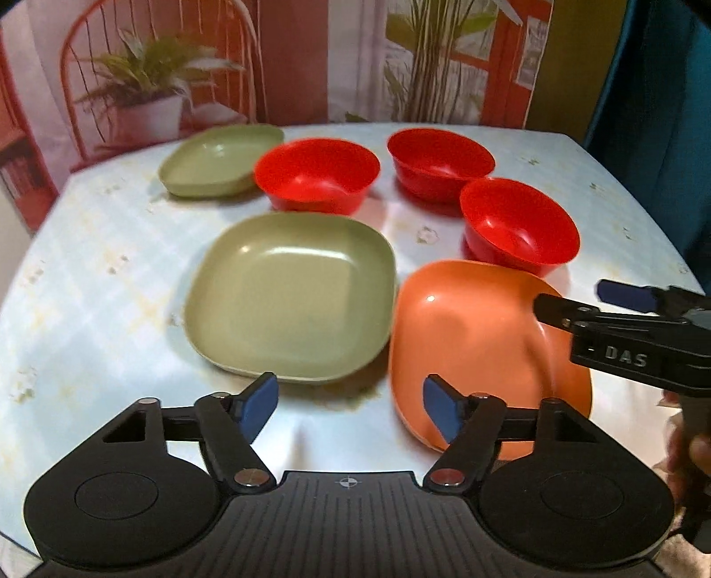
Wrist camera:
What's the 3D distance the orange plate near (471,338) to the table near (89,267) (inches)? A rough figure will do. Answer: My estimate is 15 inches.
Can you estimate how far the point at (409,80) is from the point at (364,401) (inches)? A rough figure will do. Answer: Around 21 inches.
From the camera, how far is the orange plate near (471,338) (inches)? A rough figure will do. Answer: I'd estimate 9 inches.
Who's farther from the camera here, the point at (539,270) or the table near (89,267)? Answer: My answer is the table near (89,267).
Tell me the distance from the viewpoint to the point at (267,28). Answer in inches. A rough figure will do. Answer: It's about 15 inches away.
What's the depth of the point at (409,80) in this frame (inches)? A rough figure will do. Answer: About 19 inches.
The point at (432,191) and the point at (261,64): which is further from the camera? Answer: That would be the point at (261,64).
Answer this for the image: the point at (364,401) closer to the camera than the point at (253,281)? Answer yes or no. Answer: yes
